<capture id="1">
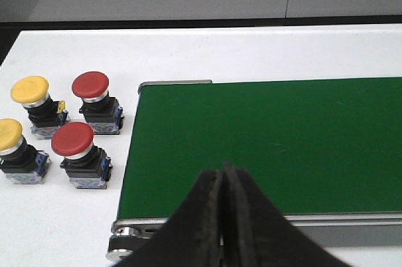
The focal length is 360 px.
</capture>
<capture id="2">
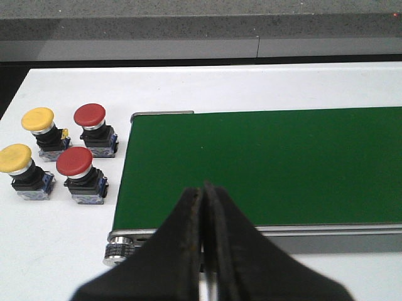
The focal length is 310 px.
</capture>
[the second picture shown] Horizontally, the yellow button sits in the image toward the left.
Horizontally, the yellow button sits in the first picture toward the left.
